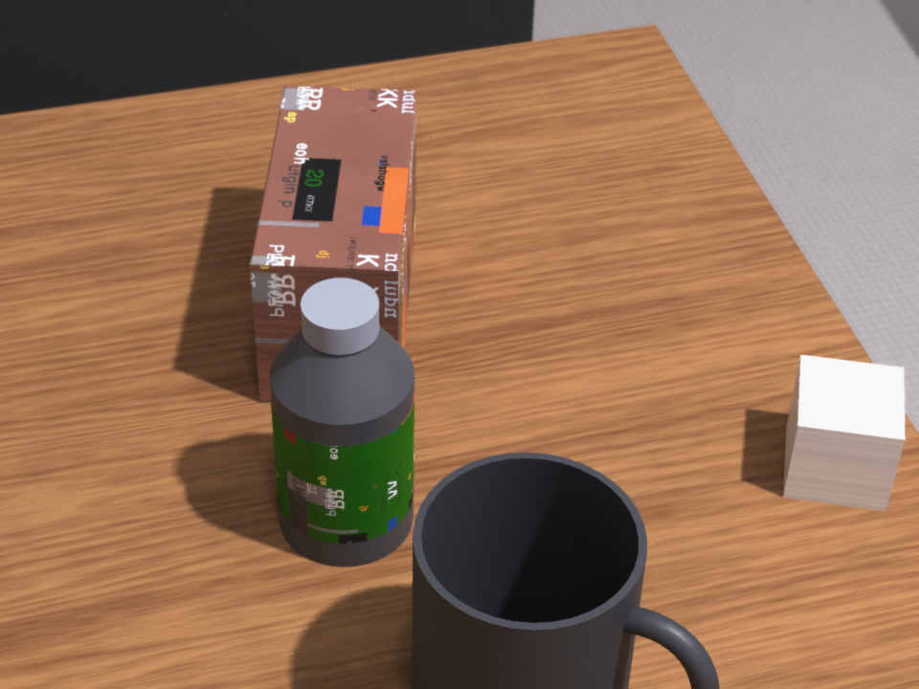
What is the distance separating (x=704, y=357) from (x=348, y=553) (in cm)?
20.8

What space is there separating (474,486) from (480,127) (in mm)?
360

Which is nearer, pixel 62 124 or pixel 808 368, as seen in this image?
pixel 808 368

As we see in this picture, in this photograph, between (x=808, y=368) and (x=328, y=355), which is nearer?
(x=328, y=355)

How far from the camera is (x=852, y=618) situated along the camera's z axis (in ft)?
2.461

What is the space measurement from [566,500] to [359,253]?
16.2 cm

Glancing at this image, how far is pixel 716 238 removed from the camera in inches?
36.54

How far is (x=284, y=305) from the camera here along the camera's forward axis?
0.794m

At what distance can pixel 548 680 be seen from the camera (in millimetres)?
635

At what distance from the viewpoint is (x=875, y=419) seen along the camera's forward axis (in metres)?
0.772

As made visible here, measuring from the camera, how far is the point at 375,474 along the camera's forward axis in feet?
2.398

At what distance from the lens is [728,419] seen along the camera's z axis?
32.80 inches

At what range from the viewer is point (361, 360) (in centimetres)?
70.5

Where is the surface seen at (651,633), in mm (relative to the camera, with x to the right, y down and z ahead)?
(66, 100, 635)

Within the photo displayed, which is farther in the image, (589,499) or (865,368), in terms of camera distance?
(865,368)

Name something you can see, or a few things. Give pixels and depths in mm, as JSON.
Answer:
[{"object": "bottle", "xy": [343, 430], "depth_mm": 709}]

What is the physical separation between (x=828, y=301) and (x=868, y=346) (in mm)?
1026

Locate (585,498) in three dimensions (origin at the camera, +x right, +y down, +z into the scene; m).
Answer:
(0.046, 0.057, 0.678)
